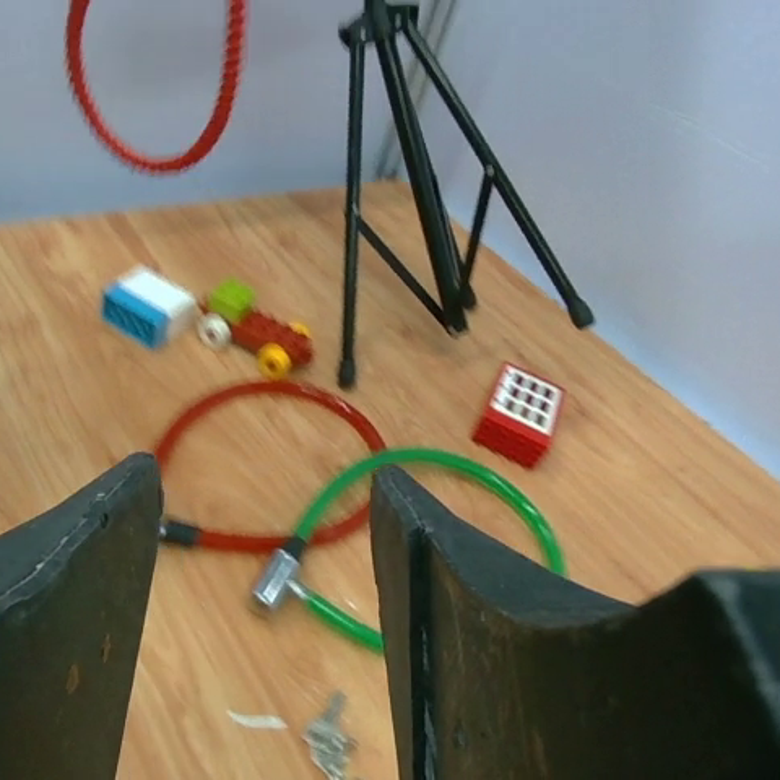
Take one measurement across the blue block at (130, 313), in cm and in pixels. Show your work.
Physical size ≈ 6.7 cm
Opposite edges: (104, 297), (166, 336)
Size in pixels = √((166 - 104)² + (336 - 297)²) = 73 px
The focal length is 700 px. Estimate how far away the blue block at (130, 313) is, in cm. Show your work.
Depth = focal length × physical size / size in pixels = 700 × 6.7 / 73 = 64.2 cm
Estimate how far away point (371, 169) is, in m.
1.028
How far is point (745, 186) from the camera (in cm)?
67.9
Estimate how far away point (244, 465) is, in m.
0.554
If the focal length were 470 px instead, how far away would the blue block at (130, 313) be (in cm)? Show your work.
Depth = focal length × physical size / size in pixels = 470 × 6.7 / 73 = 43.1 cm
